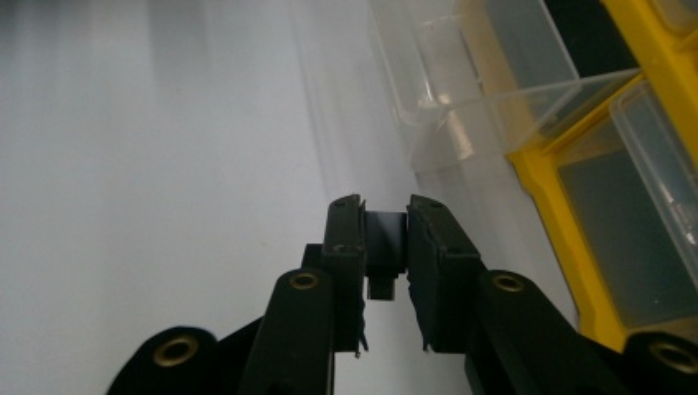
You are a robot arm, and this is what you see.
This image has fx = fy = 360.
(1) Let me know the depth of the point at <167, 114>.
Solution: 25.7 cm
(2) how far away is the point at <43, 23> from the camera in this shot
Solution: 27.7 cm
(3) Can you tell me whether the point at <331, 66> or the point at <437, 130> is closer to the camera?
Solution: the point at <437, 130>
